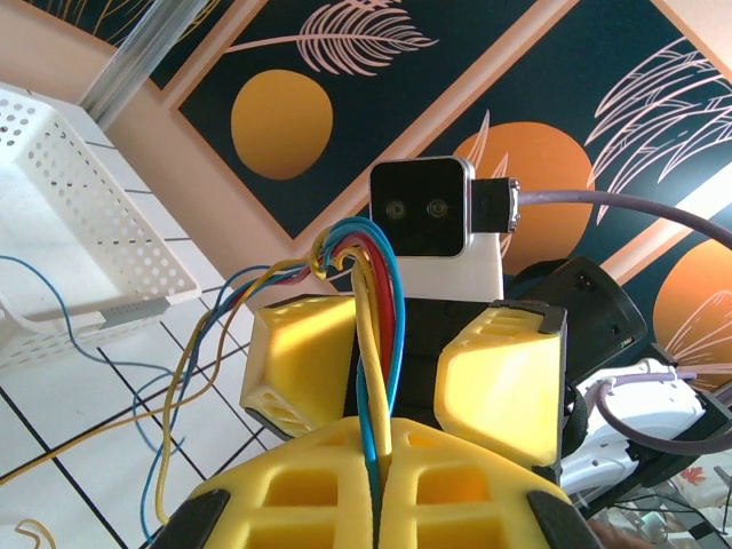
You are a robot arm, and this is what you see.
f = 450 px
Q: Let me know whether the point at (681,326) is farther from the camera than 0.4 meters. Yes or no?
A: Yes
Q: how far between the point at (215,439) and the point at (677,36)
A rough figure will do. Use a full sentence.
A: The Euclidean distance from the point at (215,439) to the point at (677,36) measures 0.77 meters.
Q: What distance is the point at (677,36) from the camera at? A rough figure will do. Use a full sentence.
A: As far as I can tell, the point at (677,36) is 0.60 meters from the camera.
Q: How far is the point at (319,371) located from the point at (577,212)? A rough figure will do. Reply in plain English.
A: Straight-line distance, the point at (319,371) to the point at (577,212): 0.62 meters.
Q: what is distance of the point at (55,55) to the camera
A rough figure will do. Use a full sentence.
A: In this image, the depth of the point at (55,55) is roughly 0.67 meters.
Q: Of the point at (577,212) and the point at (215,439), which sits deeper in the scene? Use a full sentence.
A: Comparing the point at (215,439) and the point at (577,212), the more distant object is the point at (577,212).
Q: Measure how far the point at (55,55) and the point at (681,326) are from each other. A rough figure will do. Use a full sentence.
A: The segment joining the point at (55,55) and the point at (681,326) has a length of 1.01 meters.
